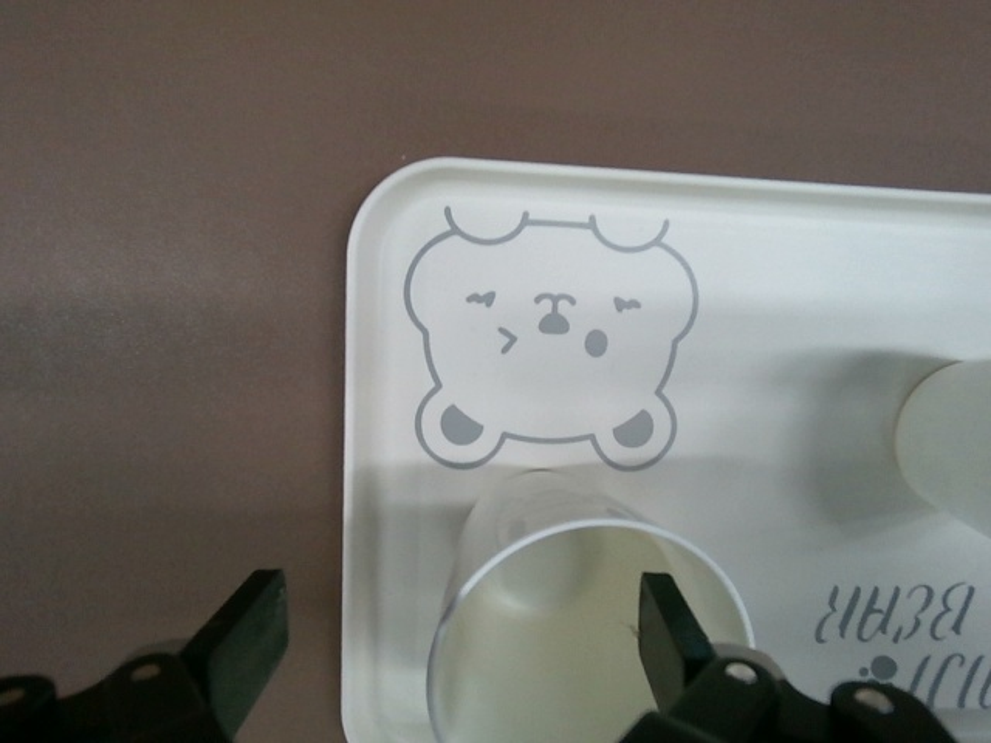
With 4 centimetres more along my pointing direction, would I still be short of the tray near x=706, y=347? Yes
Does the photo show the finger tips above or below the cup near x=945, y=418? Below
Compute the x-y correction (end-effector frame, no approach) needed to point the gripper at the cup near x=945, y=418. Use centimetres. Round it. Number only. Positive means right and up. (+16, +4)
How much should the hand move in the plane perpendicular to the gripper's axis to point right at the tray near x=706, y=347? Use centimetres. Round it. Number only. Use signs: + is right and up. (+8, +7)
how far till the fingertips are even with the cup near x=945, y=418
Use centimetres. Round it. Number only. 4
